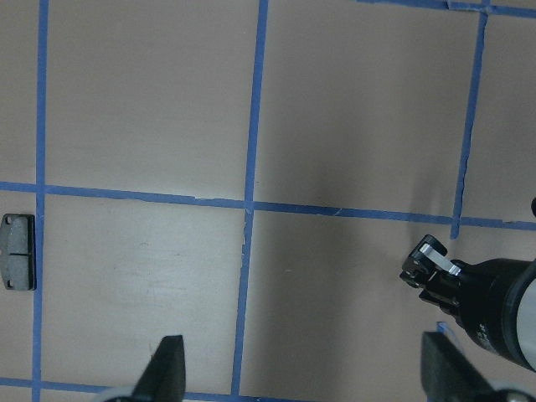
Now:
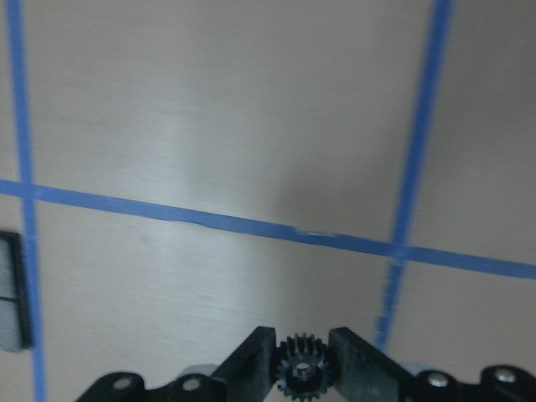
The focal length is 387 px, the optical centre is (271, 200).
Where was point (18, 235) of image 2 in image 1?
[33, 216]
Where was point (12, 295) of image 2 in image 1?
[27, 252]
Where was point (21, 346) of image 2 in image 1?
[28, 286]
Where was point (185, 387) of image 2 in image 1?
on the gripper
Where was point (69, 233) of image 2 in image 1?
[63, 212]
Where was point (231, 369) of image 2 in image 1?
on the gripper
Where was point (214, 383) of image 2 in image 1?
on the gripper
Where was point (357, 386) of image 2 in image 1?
on the gripper
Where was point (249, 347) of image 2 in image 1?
on the gripper
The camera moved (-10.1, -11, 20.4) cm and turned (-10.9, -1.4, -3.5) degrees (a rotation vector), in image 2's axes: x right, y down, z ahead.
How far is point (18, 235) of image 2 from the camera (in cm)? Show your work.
Same point in image 1: (33, 216)
Lens distortion: small
With the camera's turn undone = (33, 216) rotated by (10.9, 1.4, 3.5) degrees = (44, 128)
Shift in y = 128 − 235 = -107 px
Pixels from centre = 128 − 200 = -72 px
Depth = (focal length × move down − pixels from centre × move ahead) ÷ shift = (387 × (-11) − (-72) × 20.4) ÷ (-107) = (-4257 − (-1468.8)) ÷ (-107) = -2788.2 ÷ (-107) = 26.1 cm
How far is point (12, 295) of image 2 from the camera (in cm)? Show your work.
Same point in image 1: (27, 252)
Lens distortion: small
With the camera's turn undone = (27, 252) rotated by (10.9, 1.4, 3.5) degrees = (40, 163)
Shift in y = 163 − 295 = -132 px
Pixels from centre = 163 − 200 = -37 px
Depth = (focal length × move down − pixels from centre × move ahead) ÷ shift = (387 × (-11) − (-37) × 20.4) ÷ (-132) = (-4257 − (-754.8)) ÷ (-132) = -3502.2 ÷ (-132) = 26.5 cm
